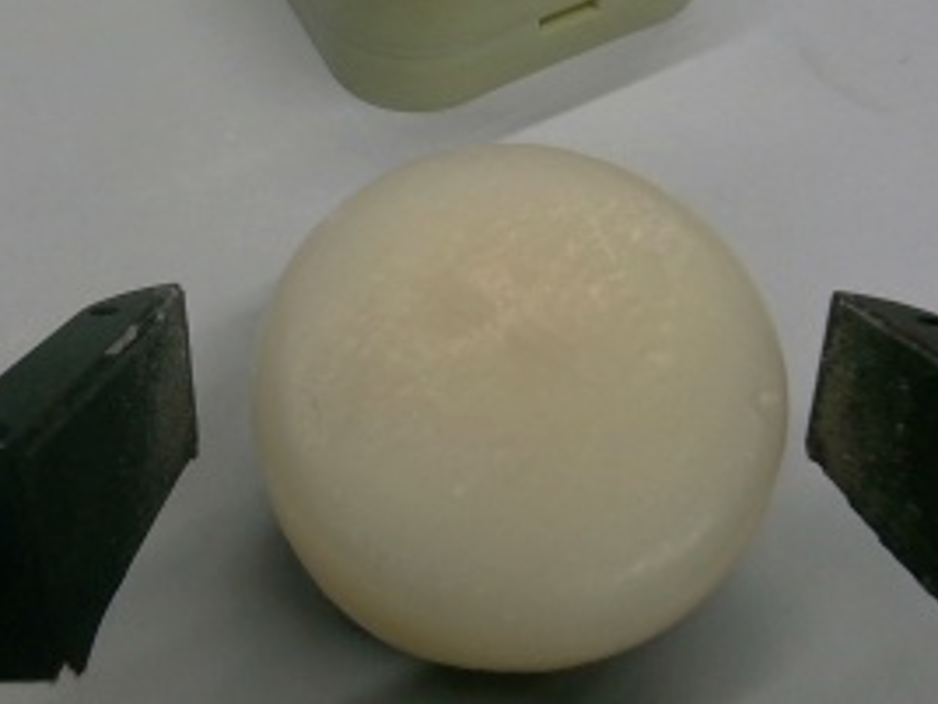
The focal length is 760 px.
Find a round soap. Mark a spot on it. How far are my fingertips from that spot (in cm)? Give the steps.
Where the fingertips would meet: at (492, 334), depth ≈ 11.4 cm
Round soap: at (523, 387), depth ≈ 9.0 cm
Ahead = object depth - fingertip depth = 9.0 - 11.4 = -2.4 cm
Right of the fingertips ≈ 0.2 cm
Down from the fingertips ≈ 0.5 cm
Straight-line distance = √(ahead² + right² + down²) = √((-2.4)² + 0.2² + 0.5²) = 2.5 cm
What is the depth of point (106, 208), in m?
0.143
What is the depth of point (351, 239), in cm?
10.2
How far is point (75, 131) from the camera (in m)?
0.153
